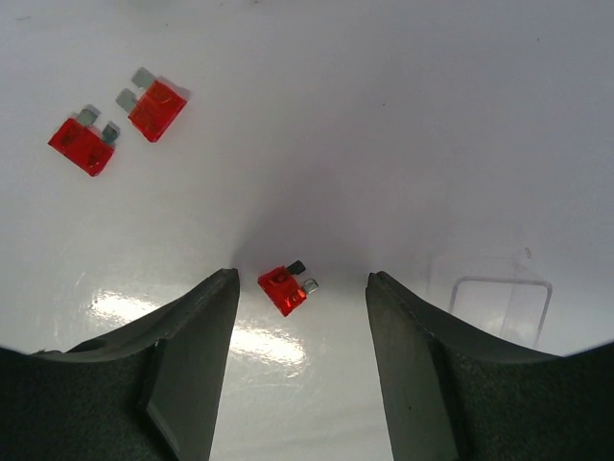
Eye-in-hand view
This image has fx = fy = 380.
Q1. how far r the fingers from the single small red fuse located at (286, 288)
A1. 0.6 centimetres

